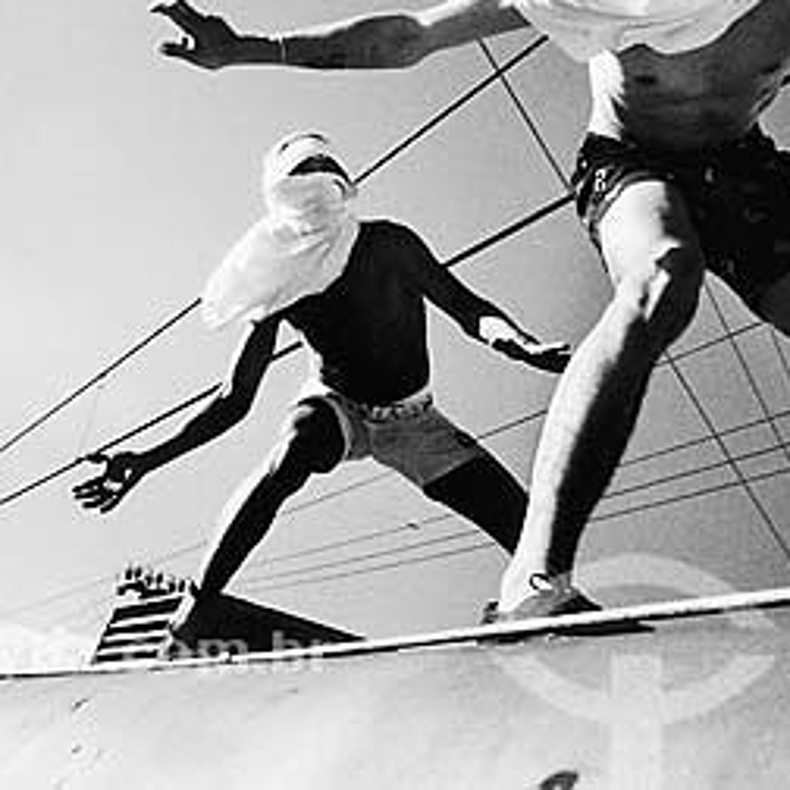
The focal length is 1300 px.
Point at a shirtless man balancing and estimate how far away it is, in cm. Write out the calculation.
Position in the image: (352, 362)
Endpoints: (189, 637), (327, 142)
Apparent span = sqrt((327 - 189)^2 + (637 - 142)^2) = 514 px
Physical span: about 142.3 cm
Distance from the camera = focal length * physical span / apparent span = 1300 * 142.3 / 514 = 359.9 cm
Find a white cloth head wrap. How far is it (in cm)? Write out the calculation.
Position in the image: (286, 239)
Endpoints: (224, 324), (333, 152)
Apparent span = sqrt((333 - 224)^2 + (324 - 152)^2) = 204 px
Physical span: about 57.4 cm
Distance from the camera = focal length * physical span / apparent span = 1300 * 57.4 / 204 = 365.8 cm
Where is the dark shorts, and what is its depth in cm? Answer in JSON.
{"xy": [719, 205], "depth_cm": 218.2}
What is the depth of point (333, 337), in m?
3.590
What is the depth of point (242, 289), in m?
3.672
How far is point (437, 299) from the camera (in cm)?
368.8
